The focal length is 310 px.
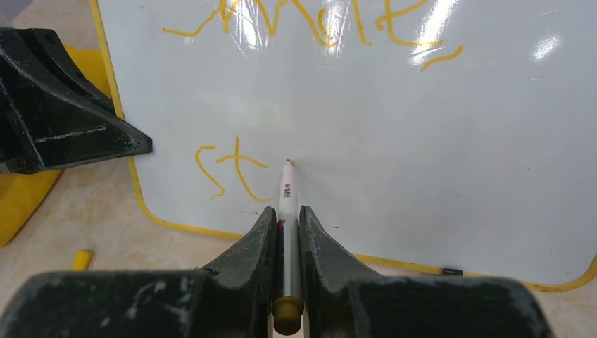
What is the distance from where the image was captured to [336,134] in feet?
0.651

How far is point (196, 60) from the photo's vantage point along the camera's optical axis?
7.88 inches

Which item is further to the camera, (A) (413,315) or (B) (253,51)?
(B) (253,51)

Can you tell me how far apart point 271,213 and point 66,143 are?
20.0 centimetres

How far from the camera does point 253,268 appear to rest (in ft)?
0.250

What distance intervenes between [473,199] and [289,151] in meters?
0.124

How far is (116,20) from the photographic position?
202mm

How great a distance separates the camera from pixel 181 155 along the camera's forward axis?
23.5 cm

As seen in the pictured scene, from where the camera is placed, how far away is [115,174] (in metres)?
0.335

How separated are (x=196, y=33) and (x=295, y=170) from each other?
0.110 meters

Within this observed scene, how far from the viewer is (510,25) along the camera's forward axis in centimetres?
15.3

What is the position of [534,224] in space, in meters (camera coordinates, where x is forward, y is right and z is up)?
(0.192, 0.150, -0.034)

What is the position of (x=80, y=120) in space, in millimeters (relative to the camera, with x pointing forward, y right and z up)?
(226, -164, 38)

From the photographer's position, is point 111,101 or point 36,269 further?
point 36,269

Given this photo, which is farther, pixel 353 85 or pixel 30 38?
pixel 30 38

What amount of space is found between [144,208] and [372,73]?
220mm

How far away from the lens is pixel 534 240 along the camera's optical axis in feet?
0.643
